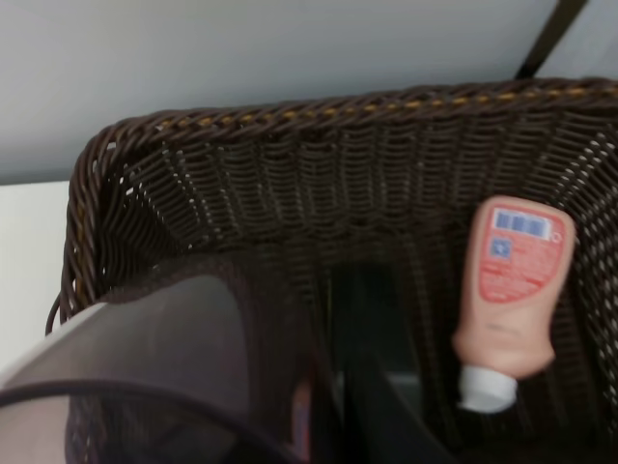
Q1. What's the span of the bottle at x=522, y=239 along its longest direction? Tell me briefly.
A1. Judging from the image, the bottle at x=522, y=239 is about 11.2 centimetres long.

